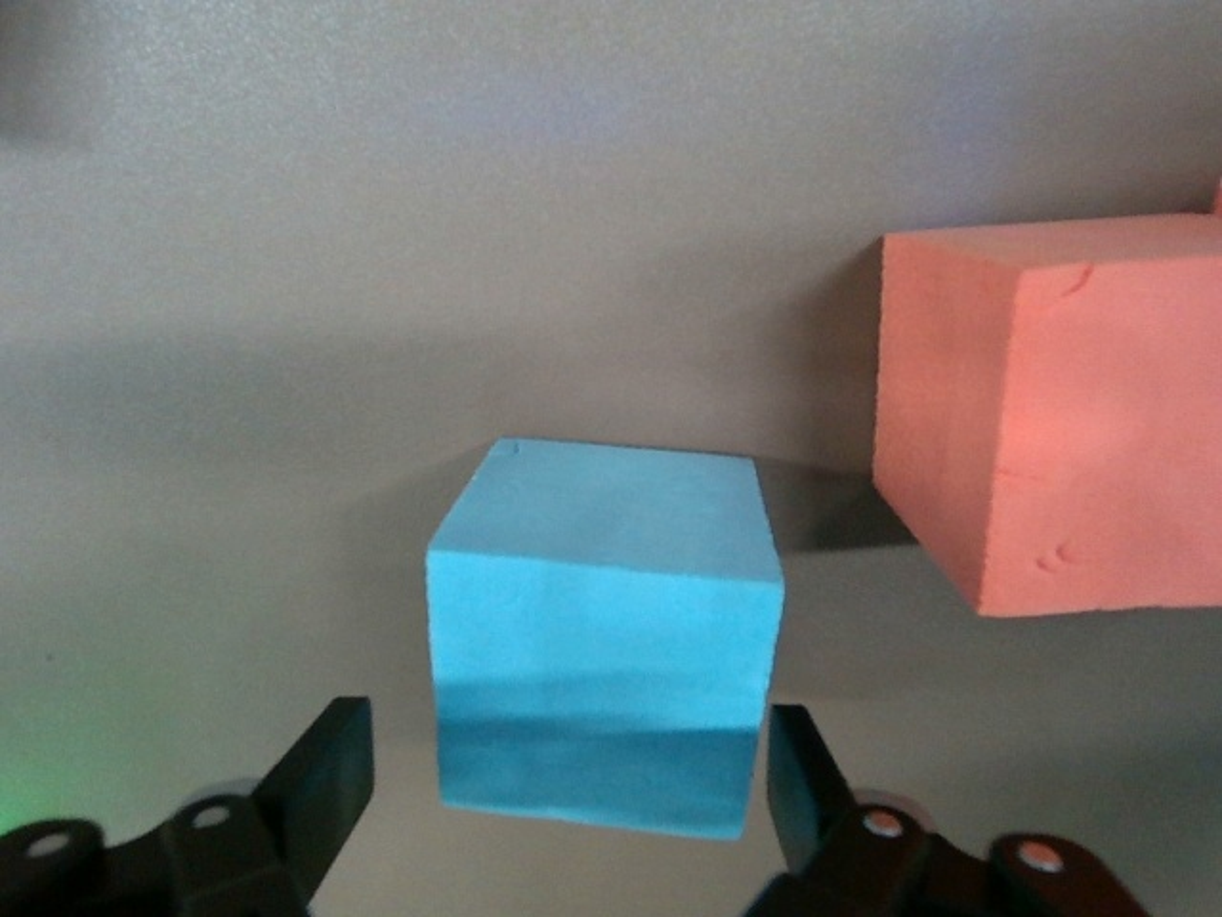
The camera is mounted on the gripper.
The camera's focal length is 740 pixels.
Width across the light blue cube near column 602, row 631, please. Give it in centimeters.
Around 6.0 cm across.
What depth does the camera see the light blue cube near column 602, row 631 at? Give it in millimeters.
Estimated at 127 mm.
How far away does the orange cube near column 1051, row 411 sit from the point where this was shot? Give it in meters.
0.111 m or so.
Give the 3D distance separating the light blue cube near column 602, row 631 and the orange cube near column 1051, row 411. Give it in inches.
Roughly 3.1 in in a straight line.
